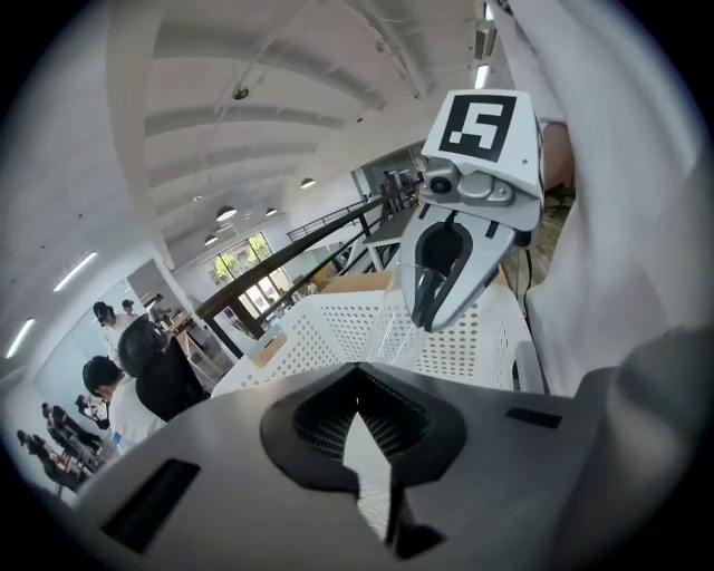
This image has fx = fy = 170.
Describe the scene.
A fisheye view looks past a gripper's jaws in a large, bright indoor space with hanging lamps and a railing. A second gripper with a black and white marker reaches over a white plastic basket, with something clear and see-through at its jaws. Several people are sitting or standing on the left side.
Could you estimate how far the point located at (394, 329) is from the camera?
About 14.9cm.
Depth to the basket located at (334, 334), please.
About 37.1cm.
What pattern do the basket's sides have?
Rows of small holes
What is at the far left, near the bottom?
A group of people
